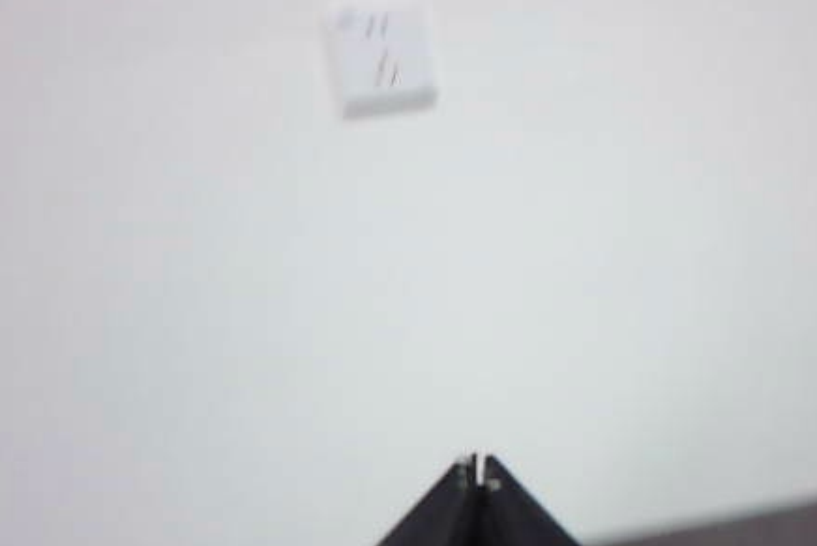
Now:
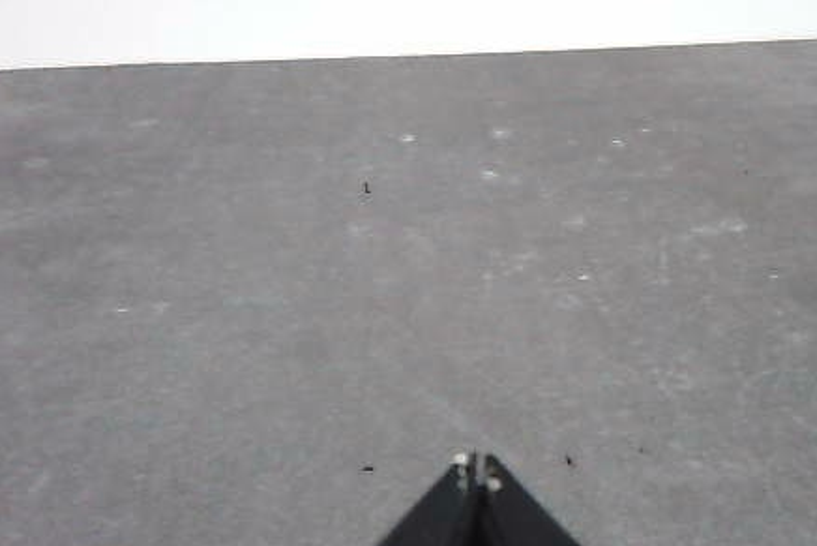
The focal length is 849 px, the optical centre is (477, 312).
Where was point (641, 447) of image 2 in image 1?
out of view
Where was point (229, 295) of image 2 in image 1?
out of view
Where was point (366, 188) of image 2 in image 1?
out of view
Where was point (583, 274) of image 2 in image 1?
out of view
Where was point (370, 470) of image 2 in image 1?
out of view
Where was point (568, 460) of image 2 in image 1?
out of view
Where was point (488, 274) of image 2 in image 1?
out of view
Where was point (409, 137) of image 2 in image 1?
out of view
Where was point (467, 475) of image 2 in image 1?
on the gripper
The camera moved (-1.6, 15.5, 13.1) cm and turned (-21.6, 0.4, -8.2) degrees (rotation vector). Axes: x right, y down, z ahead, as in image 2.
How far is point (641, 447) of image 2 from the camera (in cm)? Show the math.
In image 1: out of view, so can't triangulate
Estimated depth ≈ 31.6 cm
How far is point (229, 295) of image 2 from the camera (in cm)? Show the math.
In image 1: out of view, so can't triangulate
Estimated depth ≈ 40.7 cm
